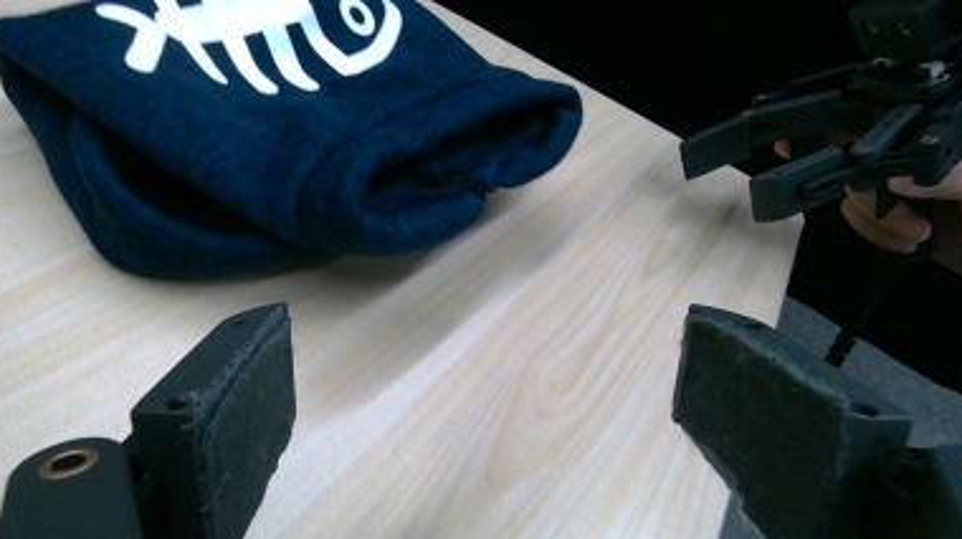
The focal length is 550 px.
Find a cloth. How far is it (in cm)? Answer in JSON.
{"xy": [282, 140], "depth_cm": 19.0}
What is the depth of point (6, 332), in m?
0.163
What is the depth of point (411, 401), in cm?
18.6
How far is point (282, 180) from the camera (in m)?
0.178
